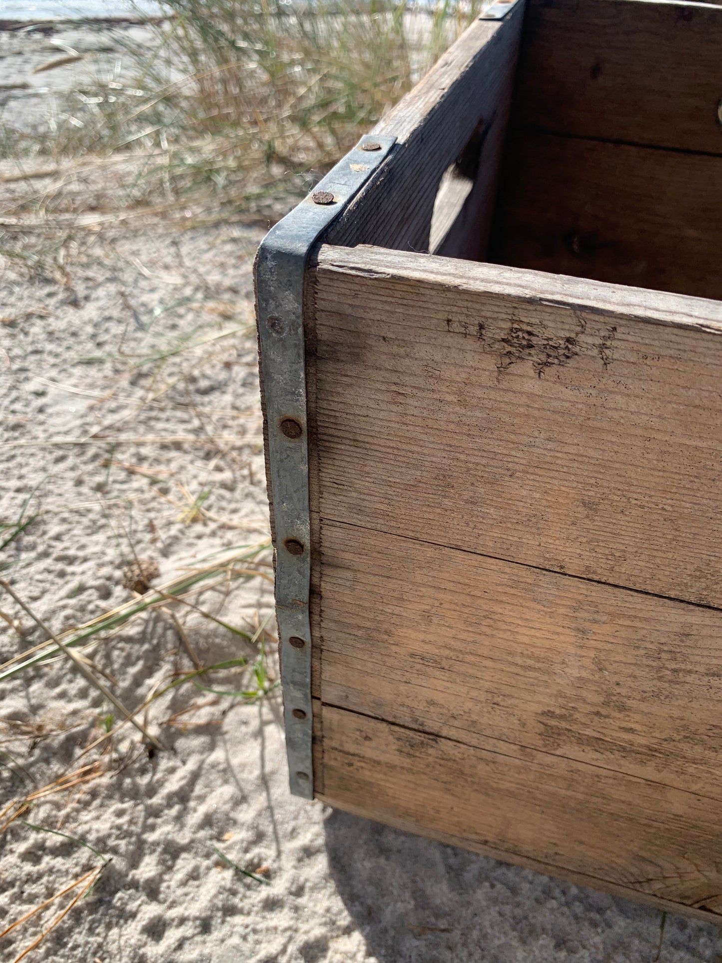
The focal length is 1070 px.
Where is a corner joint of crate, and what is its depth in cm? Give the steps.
Pixel: (289, 427)
Edge pixels: (294, 792), (361, 138)
Size in the image = √((361 − 294)² + (792 − 138)²) = 657 px
True size ≈ 27.0 cm
Distance = focal length × true size ÷ size in the image = 1070 × 27.0 ÷ 657 = 44.0 cm
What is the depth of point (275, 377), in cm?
42.2
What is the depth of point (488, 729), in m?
0.531
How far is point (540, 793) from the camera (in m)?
0.552
